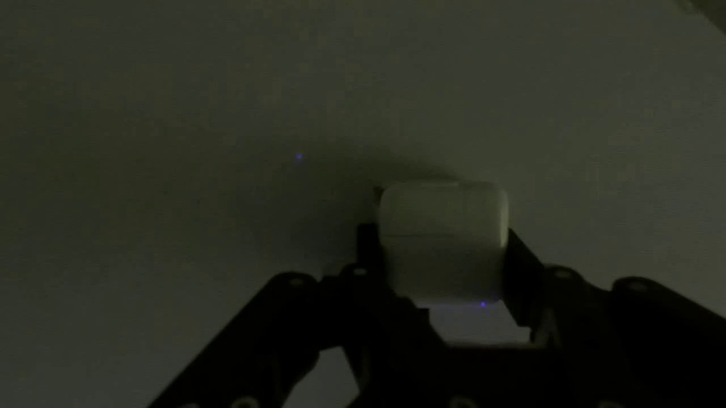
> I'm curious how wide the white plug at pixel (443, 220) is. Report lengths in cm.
4.4
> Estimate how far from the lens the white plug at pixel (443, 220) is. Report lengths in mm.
147
